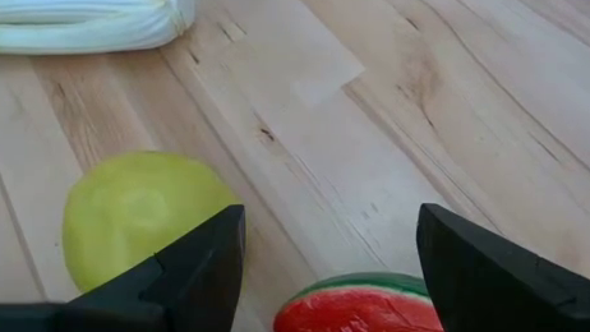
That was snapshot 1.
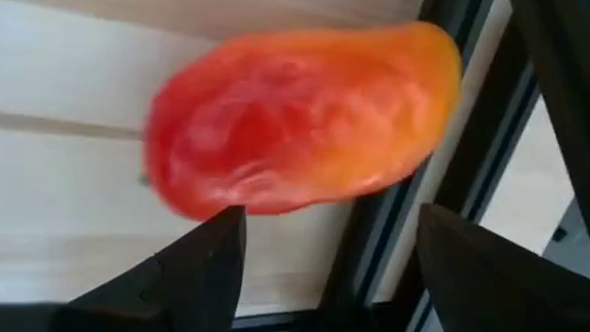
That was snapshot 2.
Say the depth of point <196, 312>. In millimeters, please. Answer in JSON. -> {"answer_mm": 72}
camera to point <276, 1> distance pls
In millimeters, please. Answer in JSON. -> {"answer_mm": 162}
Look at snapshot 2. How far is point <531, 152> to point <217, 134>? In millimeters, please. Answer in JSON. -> {"answer_mm": 234}
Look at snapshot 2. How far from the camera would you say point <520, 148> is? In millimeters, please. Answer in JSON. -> {"answer_mm": 269}
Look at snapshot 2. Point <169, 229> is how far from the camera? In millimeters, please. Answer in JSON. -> {"answer_mm": 195}
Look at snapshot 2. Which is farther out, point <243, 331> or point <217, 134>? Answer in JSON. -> {"answer": "point <243, 331>"}
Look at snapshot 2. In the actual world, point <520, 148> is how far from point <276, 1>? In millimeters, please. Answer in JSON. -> {"answer_mm": 195}
